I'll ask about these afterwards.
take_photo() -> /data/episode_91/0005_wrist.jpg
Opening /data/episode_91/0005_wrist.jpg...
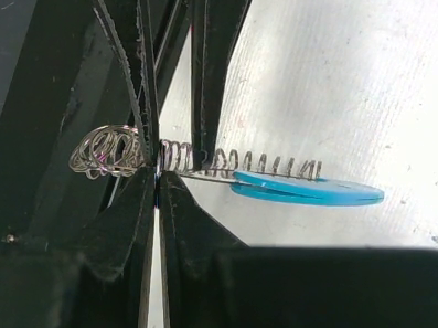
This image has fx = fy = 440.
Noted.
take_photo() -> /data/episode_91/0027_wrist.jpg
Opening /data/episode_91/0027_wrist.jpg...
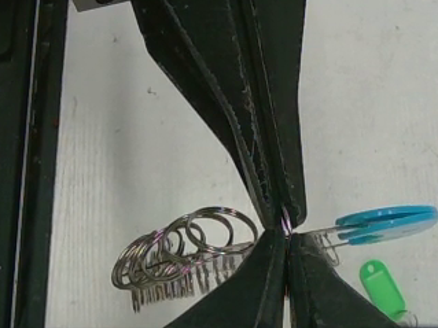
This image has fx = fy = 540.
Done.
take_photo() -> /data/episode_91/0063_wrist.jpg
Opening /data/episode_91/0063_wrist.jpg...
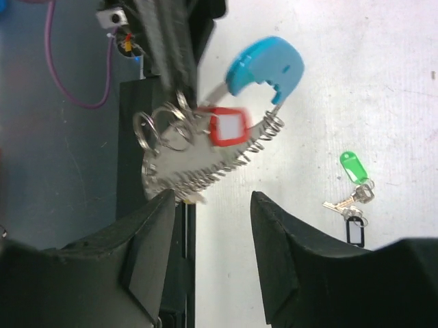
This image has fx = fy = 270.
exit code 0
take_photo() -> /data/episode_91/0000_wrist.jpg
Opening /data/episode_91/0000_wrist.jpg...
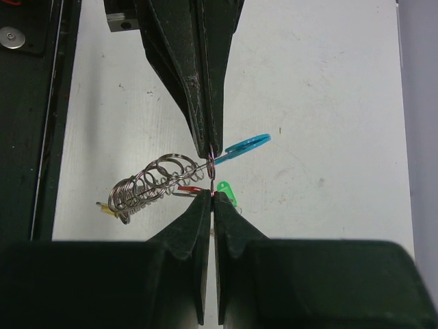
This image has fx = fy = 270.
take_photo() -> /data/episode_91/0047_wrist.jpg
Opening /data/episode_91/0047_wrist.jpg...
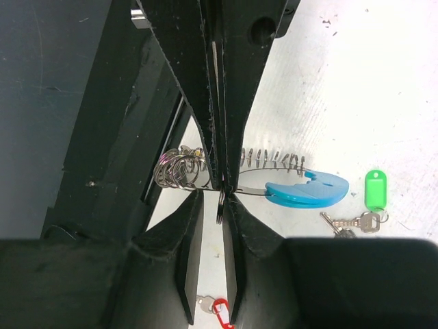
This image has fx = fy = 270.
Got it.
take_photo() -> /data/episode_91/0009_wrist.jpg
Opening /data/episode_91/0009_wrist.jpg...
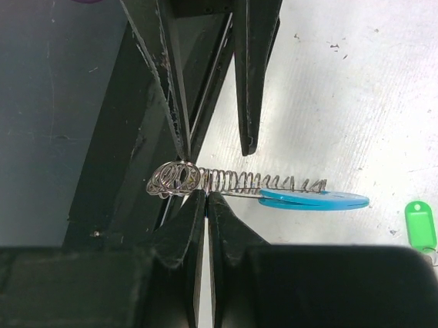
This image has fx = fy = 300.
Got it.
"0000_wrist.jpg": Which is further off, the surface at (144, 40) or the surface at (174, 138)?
the surface at (174, 138)
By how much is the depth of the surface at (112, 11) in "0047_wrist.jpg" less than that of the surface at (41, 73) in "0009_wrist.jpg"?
0.095 meters
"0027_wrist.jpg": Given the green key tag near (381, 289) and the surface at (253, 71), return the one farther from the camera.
the green key tag near (381, 289)
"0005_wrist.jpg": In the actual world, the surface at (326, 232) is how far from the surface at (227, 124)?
approximately 0.110 meters
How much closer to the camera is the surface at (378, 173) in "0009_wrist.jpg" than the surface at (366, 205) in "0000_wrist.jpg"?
0.244 meters
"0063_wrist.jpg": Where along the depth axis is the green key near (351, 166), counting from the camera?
approximately 0.381 meters
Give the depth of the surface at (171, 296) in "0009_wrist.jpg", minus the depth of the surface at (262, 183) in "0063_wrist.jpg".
-0.371 meters
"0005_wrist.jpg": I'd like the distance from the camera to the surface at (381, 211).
approximately 0.328 meters
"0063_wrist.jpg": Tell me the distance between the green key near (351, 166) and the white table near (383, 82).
approximately 0.129 meters
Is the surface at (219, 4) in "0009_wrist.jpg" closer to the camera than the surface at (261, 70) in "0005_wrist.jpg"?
yes
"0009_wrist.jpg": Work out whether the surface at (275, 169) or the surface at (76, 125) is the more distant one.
the surface at (76, 125)
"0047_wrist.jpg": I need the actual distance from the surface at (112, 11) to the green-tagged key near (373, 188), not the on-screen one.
approximately 0.400 meters
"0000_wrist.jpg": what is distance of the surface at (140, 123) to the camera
approximately 0.403 meters
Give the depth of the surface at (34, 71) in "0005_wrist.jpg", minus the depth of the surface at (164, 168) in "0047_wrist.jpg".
0.227 meters
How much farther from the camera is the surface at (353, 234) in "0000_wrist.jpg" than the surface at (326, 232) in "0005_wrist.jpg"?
0.194 meters
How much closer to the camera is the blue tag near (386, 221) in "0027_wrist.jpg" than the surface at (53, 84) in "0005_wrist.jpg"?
0.205 meters
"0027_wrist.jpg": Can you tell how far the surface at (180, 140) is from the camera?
approximately 0.419 meters
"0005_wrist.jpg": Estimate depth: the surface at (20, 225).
approximately 0.398 meters
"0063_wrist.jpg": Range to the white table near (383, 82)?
approximately 0.380 meters
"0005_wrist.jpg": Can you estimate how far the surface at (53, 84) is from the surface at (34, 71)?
approximately 0.026 meters
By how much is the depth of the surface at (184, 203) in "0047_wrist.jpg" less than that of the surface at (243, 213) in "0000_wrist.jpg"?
0.323 meters
